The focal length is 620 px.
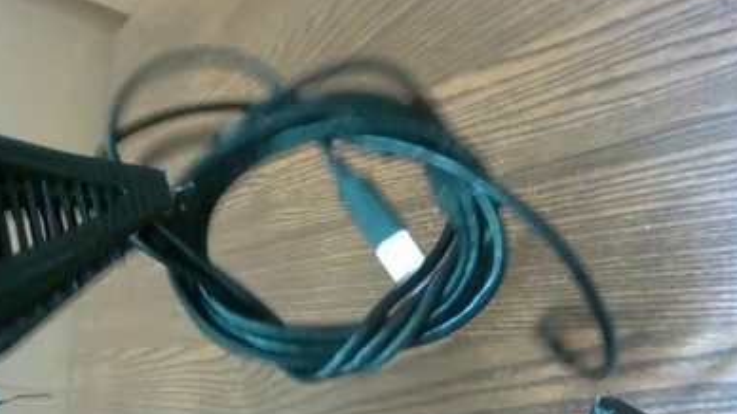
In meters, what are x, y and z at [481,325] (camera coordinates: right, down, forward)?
(0.061, 0.066, 0.355)

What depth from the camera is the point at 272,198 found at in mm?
539

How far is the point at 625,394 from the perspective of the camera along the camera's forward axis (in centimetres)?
29.4

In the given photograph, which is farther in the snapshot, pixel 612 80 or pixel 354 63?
pixel 354 63

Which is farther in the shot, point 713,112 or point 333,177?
point 333,177

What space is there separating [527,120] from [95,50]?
0.842m

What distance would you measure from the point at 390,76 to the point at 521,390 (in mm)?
233

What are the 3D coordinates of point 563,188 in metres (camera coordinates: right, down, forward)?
(0.099, -0.010, 0.335)

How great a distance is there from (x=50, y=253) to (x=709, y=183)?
0.266 metres

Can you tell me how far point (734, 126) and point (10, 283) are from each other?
0.940 ft

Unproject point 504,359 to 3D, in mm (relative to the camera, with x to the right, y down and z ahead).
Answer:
(71, 81, 342)

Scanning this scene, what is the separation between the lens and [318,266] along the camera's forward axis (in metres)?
0.475

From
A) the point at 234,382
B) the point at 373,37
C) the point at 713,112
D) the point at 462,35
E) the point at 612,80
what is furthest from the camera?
the point at 234,382

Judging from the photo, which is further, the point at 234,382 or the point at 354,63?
the point at 234,382

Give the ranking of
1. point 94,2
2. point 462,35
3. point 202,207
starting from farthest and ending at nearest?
point 94,2 → point 462,35 → point 202,207

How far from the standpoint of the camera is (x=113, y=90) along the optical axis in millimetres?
969

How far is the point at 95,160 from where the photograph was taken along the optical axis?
0.194 m

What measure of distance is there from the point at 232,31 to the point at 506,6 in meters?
0.369

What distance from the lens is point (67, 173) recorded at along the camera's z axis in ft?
0.610

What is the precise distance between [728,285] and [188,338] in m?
0.480

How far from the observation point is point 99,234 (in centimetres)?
18.3

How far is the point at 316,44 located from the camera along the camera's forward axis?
53.5 centimetres

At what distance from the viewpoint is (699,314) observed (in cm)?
27.8
